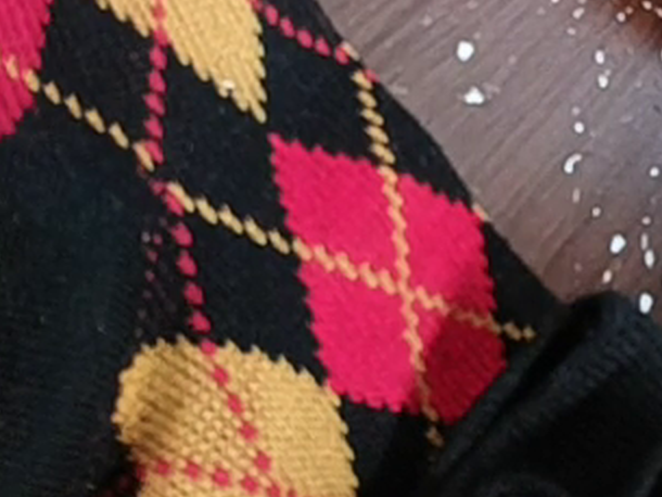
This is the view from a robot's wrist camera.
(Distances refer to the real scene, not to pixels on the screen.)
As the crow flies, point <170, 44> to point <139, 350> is 4.3 centimetres.
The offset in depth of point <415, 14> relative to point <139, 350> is 4.8 centimetres.
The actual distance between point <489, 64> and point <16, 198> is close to 9.3 centimetres.
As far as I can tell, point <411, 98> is 12.6 centimetres from the camera.
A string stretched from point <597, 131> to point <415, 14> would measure 4.5 centimetres.
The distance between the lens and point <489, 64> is 13.5 centimetres.
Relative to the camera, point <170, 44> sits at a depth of 10.0 centimetres.
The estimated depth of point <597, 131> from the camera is 14.1 centimetres.
